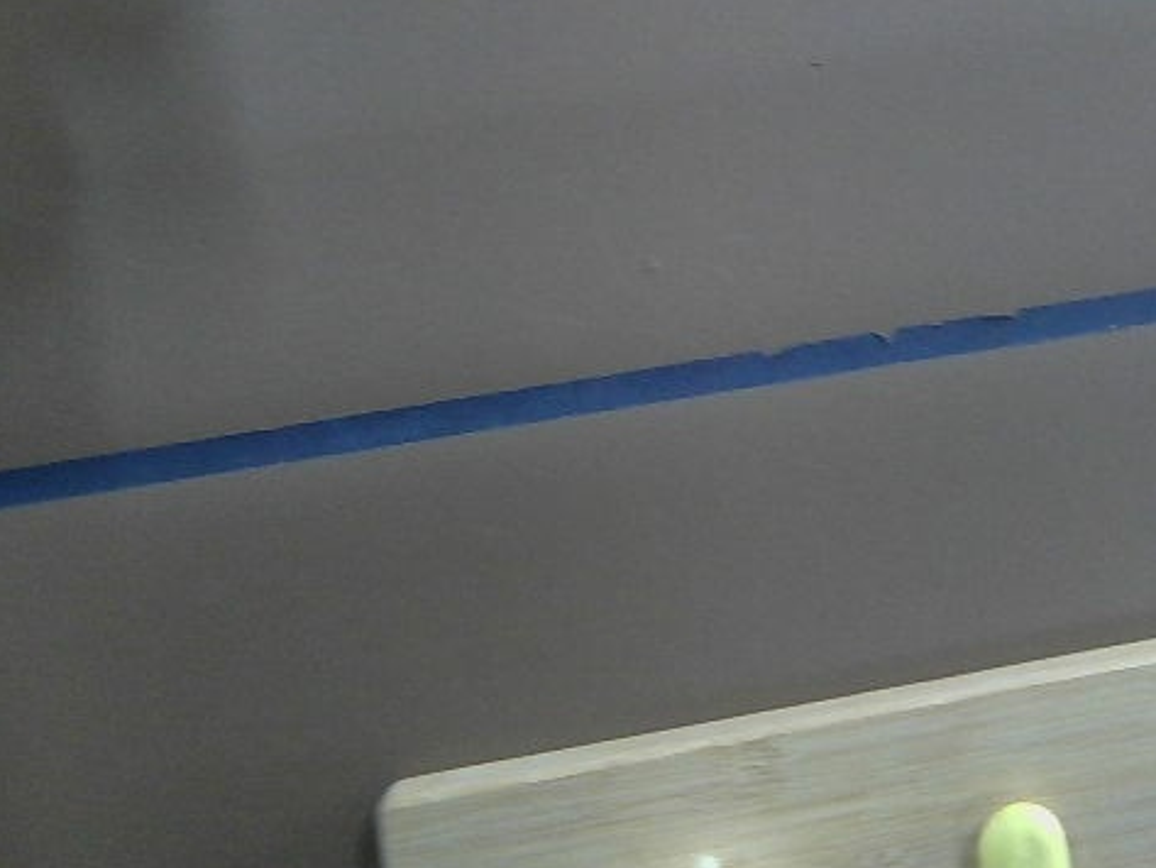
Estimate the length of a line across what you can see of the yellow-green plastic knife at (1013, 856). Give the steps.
Physical size ≈ 2.3 cm
Endpoints: (978, 856), (1069, 856)
Size in pixels = 1069 − 978 = 91 px
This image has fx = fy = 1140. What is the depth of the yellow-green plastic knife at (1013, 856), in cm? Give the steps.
Depth = focal length × physical size / size in pixels = 1140 × 2.3 / 91 = 28.8 cm
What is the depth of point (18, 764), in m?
0.297
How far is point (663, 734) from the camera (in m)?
0.300
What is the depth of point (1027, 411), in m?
0.314
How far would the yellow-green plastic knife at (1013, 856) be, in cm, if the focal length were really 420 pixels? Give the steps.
Depth = focal length × physical size / size in pixels = 420 × 2.3 / 91 = 10.6 cm
